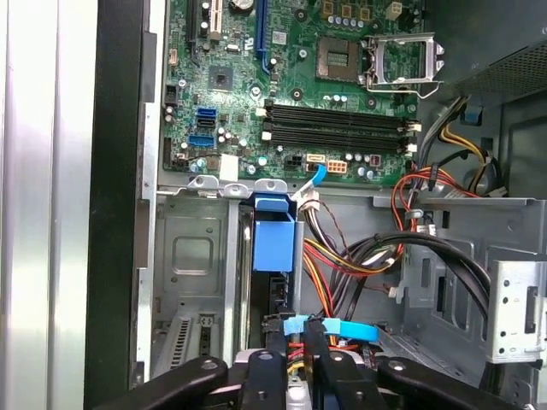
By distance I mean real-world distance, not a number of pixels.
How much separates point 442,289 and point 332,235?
134 mm

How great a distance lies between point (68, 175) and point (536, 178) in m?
0.44

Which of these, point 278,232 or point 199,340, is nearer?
point 278,232

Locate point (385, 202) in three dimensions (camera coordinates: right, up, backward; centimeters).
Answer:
(11.3, 0.6, -33.9)

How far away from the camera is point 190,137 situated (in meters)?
0.30

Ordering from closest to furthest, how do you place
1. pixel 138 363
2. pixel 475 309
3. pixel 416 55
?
pixel 138 363 < pixel 475 309 < pixel 416 55

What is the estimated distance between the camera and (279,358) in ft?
0.36

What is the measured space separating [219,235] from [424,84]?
24.3 centimetres

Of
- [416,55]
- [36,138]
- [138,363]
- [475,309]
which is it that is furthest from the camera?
[416,55]

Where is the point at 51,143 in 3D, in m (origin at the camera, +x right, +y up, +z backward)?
(-0.197, 0.058, -0.298)

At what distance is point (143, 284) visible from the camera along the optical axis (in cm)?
15.6

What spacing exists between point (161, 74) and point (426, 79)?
25.9cm

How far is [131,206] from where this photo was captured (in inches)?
5.84

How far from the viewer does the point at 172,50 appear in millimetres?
292

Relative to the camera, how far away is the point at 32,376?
0.30 metres

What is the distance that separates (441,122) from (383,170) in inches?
2.85

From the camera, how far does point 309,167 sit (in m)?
0.31

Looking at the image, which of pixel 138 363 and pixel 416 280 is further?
pixel 416 280

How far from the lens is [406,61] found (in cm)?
33.3

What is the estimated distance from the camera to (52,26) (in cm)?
29.4

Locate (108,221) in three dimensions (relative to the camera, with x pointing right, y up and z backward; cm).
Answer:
(-7.2, -0.5, -14.7)

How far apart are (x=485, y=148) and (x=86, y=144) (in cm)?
40.4

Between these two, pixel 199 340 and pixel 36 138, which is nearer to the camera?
pixel 199 340
